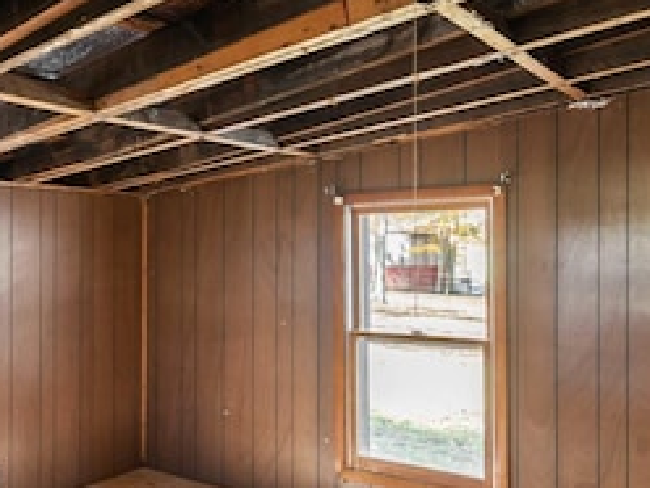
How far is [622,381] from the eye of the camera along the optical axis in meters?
3.51

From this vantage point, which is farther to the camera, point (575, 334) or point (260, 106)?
point (575, 334)

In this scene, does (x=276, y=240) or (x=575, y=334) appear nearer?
(x=575, y=334)

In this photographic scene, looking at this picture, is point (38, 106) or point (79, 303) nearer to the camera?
point (38, 106)

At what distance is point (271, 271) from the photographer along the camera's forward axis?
4.30 metres

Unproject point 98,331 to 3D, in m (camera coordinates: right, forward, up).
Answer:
(-1.52, 4.41, -0.59)

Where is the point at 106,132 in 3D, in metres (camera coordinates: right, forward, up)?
(-1.05, 3.19, 0.53)

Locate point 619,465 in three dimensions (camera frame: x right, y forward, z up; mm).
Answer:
(1230, 3488, -1001)

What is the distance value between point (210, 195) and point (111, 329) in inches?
44.3

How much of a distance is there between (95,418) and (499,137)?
2.89 metres

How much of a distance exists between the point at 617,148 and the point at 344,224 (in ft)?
4.22

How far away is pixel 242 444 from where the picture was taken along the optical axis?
14.4 feet

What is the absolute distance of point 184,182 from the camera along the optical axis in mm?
4542

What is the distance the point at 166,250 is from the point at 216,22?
8.94 ft

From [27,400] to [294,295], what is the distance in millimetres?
1740

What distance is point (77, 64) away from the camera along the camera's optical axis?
241cm

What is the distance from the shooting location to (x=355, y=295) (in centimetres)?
407

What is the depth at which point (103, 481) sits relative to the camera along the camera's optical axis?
14.3ft

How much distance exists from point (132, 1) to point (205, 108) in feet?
4.49

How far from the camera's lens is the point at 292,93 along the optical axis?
2748 millimetres

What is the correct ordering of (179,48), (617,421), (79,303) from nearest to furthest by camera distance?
(179,48)
(617,421)
(79,303)

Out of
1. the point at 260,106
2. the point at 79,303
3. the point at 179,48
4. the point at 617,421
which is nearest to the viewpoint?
the point at 179,48

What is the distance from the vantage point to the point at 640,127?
11.6ft
